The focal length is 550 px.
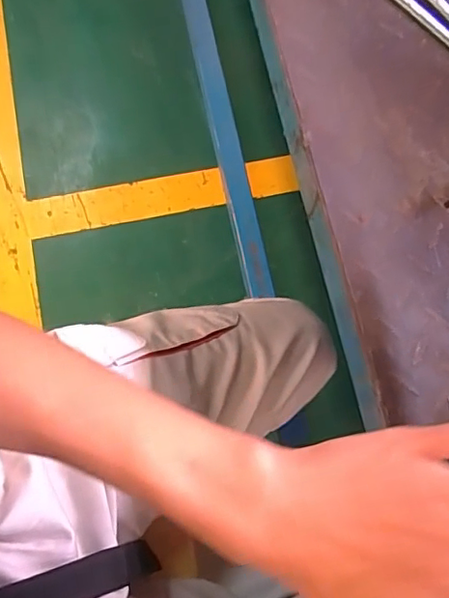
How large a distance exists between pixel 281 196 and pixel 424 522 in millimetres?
935

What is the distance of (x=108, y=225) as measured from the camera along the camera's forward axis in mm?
1097

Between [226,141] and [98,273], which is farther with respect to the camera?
[98,273]

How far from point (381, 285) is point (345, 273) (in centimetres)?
2.7

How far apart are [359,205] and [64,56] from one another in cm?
106.0

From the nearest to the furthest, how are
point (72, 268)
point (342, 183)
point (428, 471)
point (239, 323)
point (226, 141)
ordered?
point (428, 471)
point (342, 183)
point (239, 323)
point (226, 141)
point (72, 268)

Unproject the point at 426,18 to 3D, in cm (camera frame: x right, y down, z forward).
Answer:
(16.4, -22.9, 44.6)

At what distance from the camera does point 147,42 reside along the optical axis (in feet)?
4.093

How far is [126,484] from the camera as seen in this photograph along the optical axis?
0.271 metres

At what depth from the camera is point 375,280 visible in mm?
388

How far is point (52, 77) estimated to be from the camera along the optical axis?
1213 mm

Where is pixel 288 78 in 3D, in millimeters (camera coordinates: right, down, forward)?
(49, -171, 423)

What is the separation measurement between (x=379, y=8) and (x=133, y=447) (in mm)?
403

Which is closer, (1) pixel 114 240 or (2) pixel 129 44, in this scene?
(1) pixel 114 240

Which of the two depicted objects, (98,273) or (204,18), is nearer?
(204,18)

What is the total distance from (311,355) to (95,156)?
74.7 cm

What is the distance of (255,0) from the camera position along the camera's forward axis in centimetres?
44.9

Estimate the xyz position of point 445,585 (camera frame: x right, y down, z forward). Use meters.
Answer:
(0.100, 0.130, 0.255)

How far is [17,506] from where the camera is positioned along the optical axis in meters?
0.423

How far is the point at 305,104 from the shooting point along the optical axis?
1.382ft

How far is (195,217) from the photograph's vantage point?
1.106 m

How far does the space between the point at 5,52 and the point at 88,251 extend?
1.770 feet

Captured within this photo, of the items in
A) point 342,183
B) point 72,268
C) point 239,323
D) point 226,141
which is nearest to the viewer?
point 342,183
